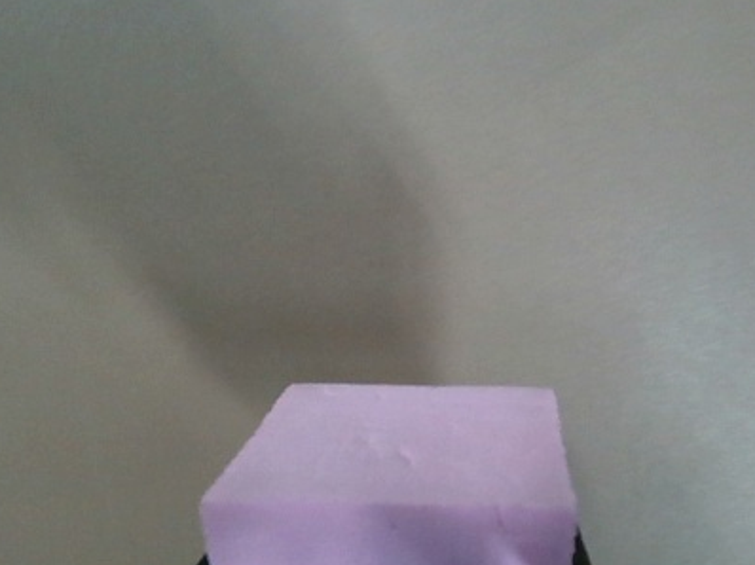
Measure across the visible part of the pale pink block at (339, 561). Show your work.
Actual span ≈ 6.0 cm
Opposite edges: (211, 561), (570, 561)
Span in the image = 570 - 211 = 359 px
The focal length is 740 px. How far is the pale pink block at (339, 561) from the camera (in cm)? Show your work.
Depth = focal length × actual span / span in the image = 740 × 6.0 / 359 = 12.4 cm
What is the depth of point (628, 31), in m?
0.22
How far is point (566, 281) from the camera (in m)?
0.24
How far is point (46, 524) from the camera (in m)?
0.26
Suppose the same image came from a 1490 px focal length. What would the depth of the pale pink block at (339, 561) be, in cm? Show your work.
Depth = focal length × actual span / span in the image = 1490 × 6.0 / 359 = 24.9 cm
